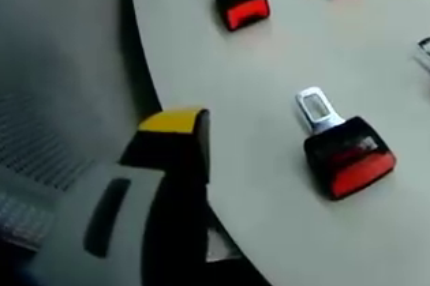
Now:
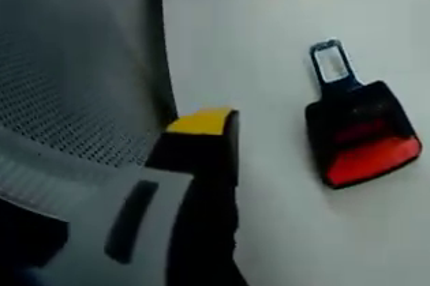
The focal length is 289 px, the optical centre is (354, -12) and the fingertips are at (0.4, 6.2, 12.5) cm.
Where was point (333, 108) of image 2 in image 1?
[326, 138]
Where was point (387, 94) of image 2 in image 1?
[364, 125]
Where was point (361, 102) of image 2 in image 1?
[346, 132]
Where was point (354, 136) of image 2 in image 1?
[345, 157]
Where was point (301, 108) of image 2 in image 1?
[299, 144]
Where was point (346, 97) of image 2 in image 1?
[333, 130]
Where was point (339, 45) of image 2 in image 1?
[319, 92]
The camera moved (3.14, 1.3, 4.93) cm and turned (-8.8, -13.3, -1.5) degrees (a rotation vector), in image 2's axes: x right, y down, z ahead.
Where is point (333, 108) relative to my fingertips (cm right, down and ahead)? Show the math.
Same point in image 1: (326, 138)
Lens distortion: large, but it has little effect on this depth
Corrected for the turn = (326, 138) rotated by (8.8, 13.3, 1.5) degrees = (390, 86)
Disparity in x = 390 - 333 = 57 px
Pixels from centre = 390 - 354 = 36 px
Depth = (focal length * move right - pixels from centre * move ahead) / disparity = (289 * 3.14 - 36 * 4.93) / 57 = (907.46 - 177.48) / 57 = 729.98 / 57 = 12.8 cm
Right of the camera: about -1.0 cm
Down from the camera: about 5.7 cm
Offset = (right, down, depth) - fingertips = (-1.0, 5.7, 12.8) - (0.4, 6.2, 12.5) = (-1.4, -0.5, 0.3) cm
Would the fingertips close on that exact spot? yes
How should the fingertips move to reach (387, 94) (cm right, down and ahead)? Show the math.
Same point in image 1: (364, 125)
Lens distortion: large, but it has little effect on this depth
Corrected for the turn = (364, 125) rotated by (8.8, 13.3, 1.5) degrees = (427, 78)
Disparity in x = 427 - 387 = 40 px
Pixels from centre = 427 - 354 = 73 px
Depth = (focal length * move right - pixels from centre * move ahead) / disparity = (289 * 3.14 - 73 * 4.93) / 40 = (907.46 - 359.89) / 40 = 547.57 / 40 = 13.7 cm
Right of the camera: about 1.6 cm
Down from the camera: about 5.3 cm
Offset = (right, down, depth) - fingertips = (1.6, 5.3, 13.7) - (0.4, 6.2, 12.5) = (1.2, -0.9, 1.2) cm
Would the fingertips close on that exact spot? maybe
